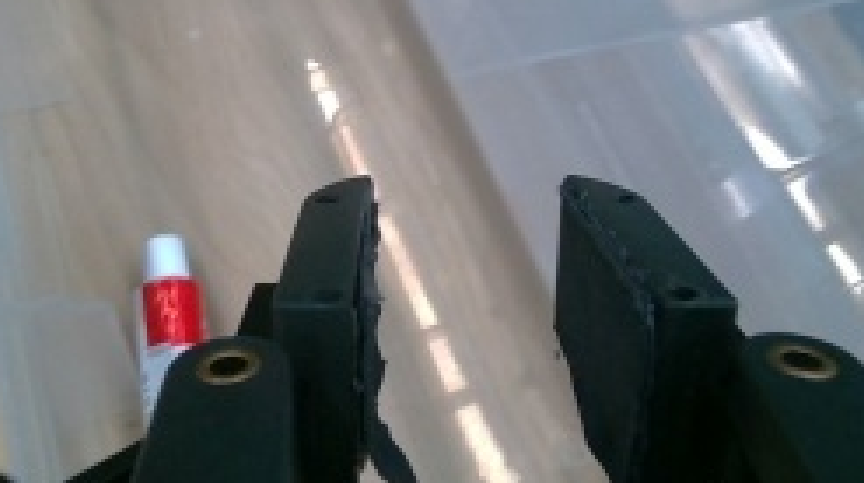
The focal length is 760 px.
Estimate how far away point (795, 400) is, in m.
0.063
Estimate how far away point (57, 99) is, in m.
0.286
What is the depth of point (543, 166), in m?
0.316
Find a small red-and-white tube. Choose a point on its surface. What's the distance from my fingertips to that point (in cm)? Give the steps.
Where the fingertips would meet: at (464, 230), depth: about 11.2 cm
Small red-and-white tube: at (169, 306), depth: about 23.6 cm
Forward = object depth - fingertip depth = 23.6 - 11.2 = 12.4 cm
Right of the fingertips: about -8.1 cm
Down from the fingertips: about 3.1 cm
Total distance = sqrt(forward^2 + right^2 + down^2) = sqrt(12.4^2 + (-8.1)^2 + 3.1^2) = 15.1 cm
